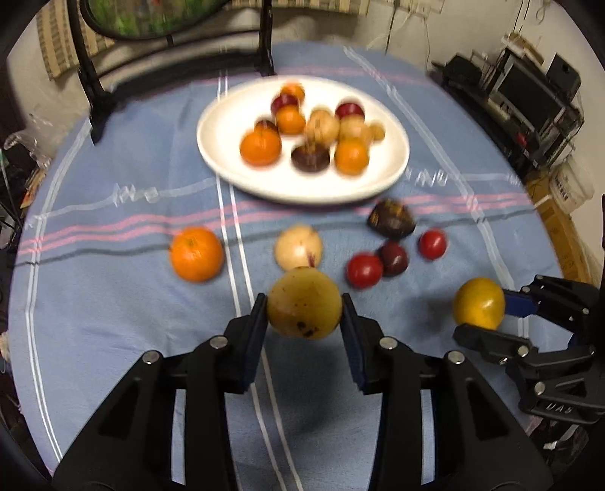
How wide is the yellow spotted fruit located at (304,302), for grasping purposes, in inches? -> 1.4in
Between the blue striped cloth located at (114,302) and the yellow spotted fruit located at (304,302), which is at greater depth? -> the blue striped cloth
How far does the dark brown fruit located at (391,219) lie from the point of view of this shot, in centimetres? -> 20.8cm
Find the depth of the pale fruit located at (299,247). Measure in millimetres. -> 180mm
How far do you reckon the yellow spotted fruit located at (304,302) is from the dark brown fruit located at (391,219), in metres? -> 0.145m
